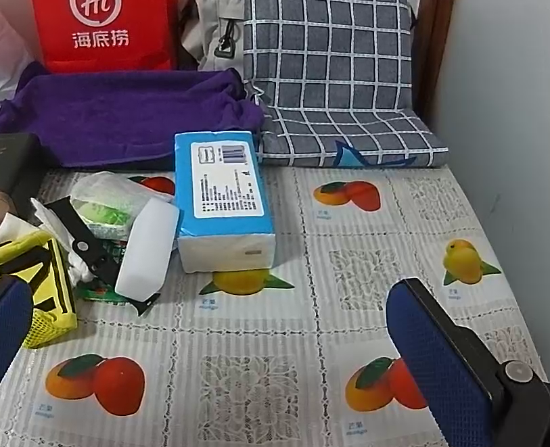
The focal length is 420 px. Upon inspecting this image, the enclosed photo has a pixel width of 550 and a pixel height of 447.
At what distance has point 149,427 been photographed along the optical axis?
0.944 feet

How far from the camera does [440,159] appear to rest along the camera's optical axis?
548 mm

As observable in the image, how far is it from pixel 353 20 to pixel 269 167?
273 millimetres

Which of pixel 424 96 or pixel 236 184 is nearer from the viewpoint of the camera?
pixel 236 184

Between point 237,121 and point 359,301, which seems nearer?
point 359,301

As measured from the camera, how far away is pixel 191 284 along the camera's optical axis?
388mm

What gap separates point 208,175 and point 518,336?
36.8cm

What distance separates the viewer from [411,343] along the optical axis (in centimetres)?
10.1

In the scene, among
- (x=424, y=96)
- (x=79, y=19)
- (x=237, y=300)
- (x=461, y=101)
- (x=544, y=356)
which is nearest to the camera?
(x=237, y=300)

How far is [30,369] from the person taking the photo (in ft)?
0.983

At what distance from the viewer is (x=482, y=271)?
431mm

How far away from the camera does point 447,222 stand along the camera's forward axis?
1.601 feet

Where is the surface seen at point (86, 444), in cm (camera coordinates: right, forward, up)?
(-13.4, 26.6, -17.7)

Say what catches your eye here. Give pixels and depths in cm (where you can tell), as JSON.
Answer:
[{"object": "yellow pouch", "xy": [39, 295]}, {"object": "blue-and-white tissue pack", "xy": [222, 200], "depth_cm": 39.1}, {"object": "white sponge block", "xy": [147, 251], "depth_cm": 33.8}, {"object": "purple towel", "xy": [127, 115], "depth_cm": 57.3}]

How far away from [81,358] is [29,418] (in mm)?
72

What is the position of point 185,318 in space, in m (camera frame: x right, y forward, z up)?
(-0.077, 0.359, -0.086)

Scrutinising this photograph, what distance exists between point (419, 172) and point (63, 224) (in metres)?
0.448

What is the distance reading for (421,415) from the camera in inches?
12.40
